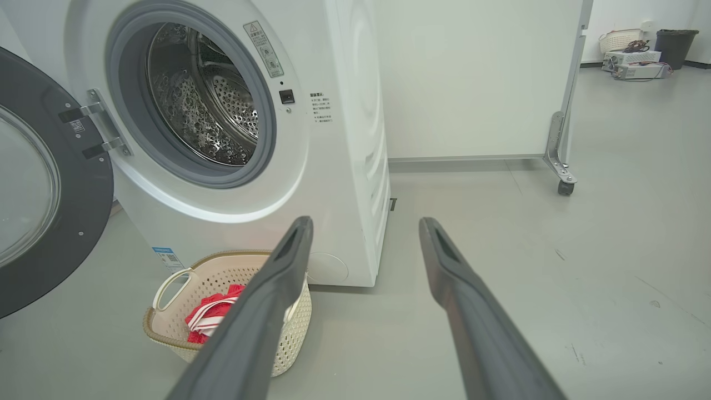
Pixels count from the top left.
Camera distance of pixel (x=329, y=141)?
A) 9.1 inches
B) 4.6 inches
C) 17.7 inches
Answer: C)
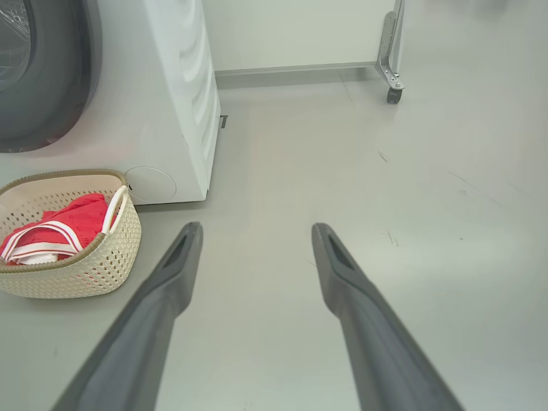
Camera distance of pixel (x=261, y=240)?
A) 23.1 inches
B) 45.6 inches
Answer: A)
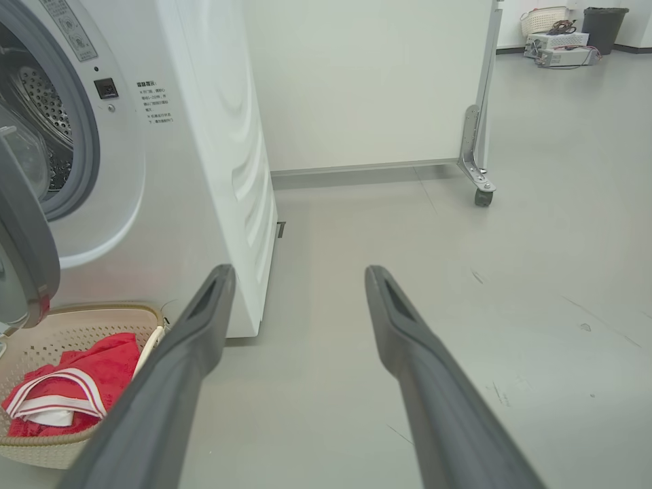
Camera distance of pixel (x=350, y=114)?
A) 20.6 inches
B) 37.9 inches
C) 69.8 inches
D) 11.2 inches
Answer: B)
